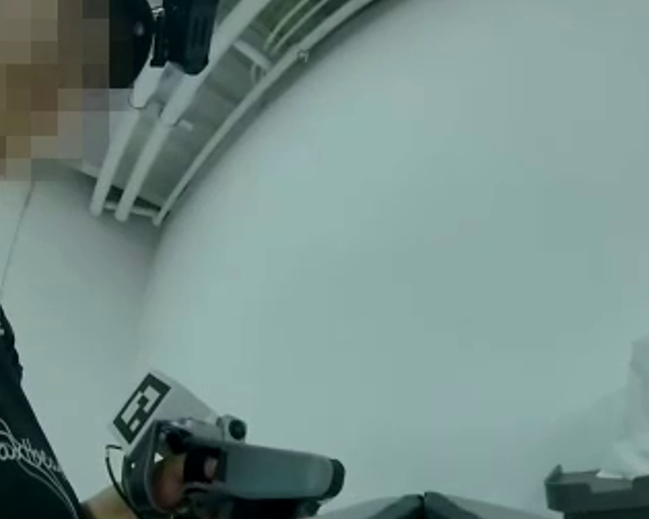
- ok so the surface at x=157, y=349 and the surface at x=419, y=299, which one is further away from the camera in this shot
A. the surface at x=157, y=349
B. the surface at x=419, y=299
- A. the surface at x=157, y=349
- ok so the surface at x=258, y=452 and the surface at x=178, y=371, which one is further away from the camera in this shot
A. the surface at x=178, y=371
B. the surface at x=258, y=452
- A. the surface at x=178, y=371
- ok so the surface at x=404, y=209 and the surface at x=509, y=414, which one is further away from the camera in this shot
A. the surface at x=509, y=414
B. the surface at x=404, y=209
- B. the surface at x=404, y=209
